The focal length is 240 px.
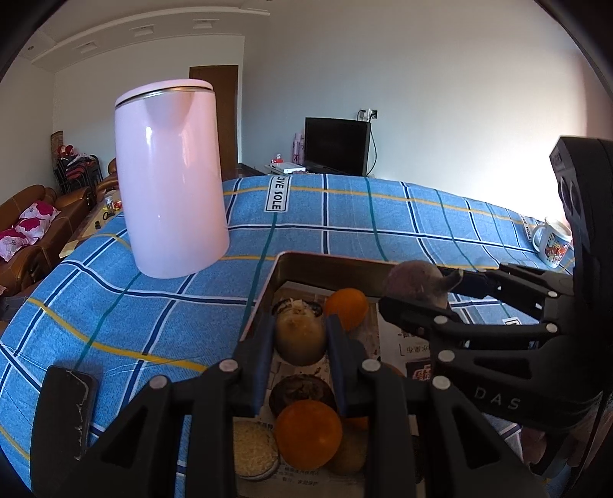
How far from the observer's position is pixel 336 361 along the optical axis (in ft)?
0.276

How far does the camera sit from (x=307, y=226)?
0.348 metres

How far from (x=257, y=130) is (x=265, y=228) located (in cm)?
355.5

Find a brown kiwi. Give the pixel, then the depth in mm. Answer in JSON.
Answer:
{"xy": [299, 337], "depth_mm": 106}

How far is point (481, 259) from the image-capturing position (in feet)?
1.018

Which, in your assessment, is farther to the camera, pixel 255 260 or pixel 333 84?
pixel 333 84

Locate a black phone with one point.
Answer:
(68, 407)

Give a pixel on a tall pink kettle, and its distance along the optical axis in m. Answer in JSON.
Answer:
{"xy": [171, 176], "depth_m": 0.196}

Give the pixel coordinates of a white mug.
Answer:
(552, 240)

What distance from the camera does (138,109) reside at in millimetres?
143

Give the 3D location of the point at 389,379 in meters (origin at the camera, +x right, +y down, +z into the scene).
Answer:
(0.031, 0.040, 0.069)

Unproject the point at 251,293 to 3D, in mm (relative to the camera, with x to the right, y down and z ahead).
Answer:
(-49, 32, 232)

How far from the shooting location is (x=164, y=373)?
0.141m

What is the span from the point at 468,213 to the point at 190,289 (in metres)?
0.506

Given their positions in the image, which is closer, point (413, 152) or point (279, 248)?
point (279, 248)

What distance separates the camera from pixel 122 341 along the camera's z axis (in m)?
0.159

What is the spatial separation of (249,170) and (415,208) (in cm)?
383.9

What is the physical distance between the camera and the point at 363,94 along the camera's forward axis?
144.1 cm

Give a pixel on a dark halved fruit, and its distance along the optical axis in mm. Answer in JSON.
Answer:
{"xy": [300, 390], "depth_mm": 125}

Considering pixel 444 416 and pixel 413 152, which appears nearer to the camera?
pixel 444 416

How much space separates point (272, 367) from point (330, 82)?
230.3 centimetres

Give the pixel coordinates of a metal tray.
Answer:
(281, 268)

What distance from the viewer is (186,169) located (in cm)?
20.4
